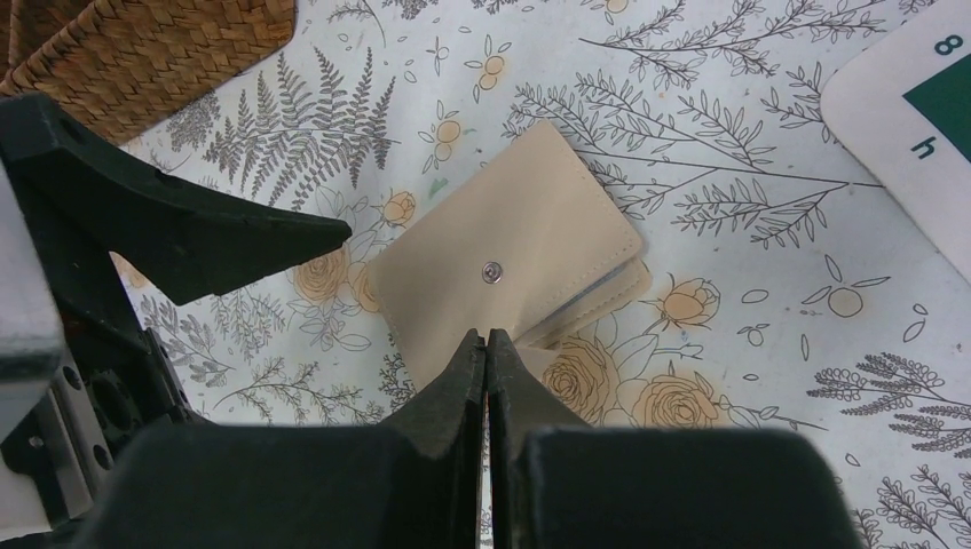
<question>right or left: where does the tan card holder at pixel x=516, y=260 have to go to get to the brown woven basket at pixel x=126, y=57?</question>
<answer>left</answer>
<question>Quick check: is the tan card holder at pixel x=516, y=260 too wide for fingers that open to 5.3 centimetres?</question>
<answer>Yep</answer>
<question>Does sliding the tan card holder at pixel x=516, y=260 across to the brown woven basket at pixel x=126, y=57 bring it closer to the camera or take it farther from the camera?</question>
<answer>farther</answer>
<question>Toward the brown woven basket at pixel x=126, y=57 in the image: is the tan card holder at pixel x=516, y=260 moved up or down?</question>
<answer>up</answer>
